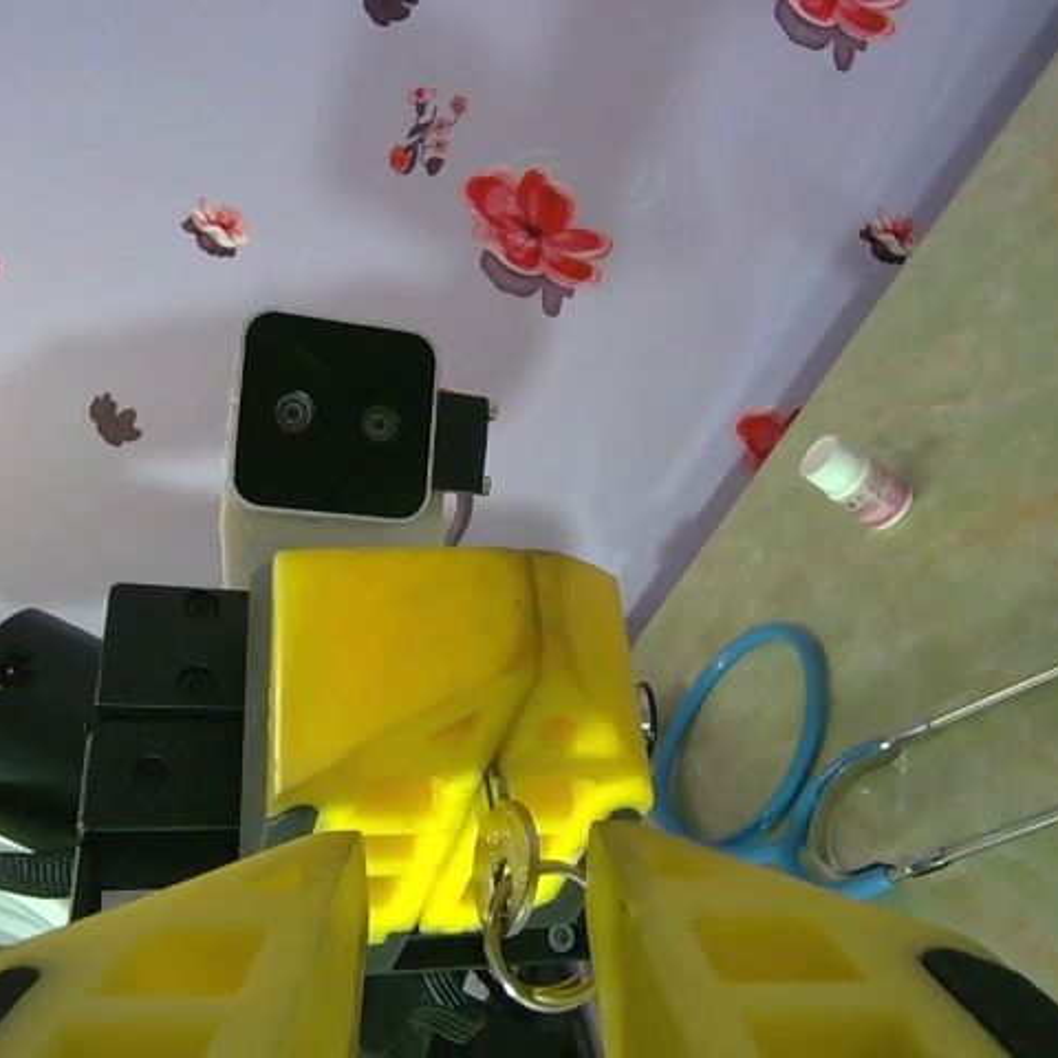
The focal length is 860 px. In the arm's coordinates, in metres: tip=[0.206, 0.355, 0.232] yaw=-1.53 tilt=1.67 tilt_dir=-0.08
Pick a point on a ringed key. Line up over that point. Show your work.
Ringed key: pixel (514, 862)
Going straight down, the gripper lands at: (521, 894)
Error right in the picture ≈ -0.001 m
Error up in the picture ≈ 0.005 m
Picture right, in the arm's axes = (cos(yaw), sin(yaw)) = (cos(-1.53), sin(-1.53)) = (0.041, -0.999)
Picture up, in the arm's axes = (-sin(yaw), cos(yaw)) = (0.999, 0.041)
Move = error right × picture right + error up × picture up = -0.001 × (0.041, -0.999) + 0.005 × (0.999, 0.041) = (0.005, 0.001) m
Goal = tip + move = (0.206, 0.355) + (0.005, 0.001) = (0.211, 0.356) m
Length of the move = √(0.005² + 0.001²) = 0.005 m
Lined up to begin with (within 0.02 m)? 0.005 < 0.02, so yes
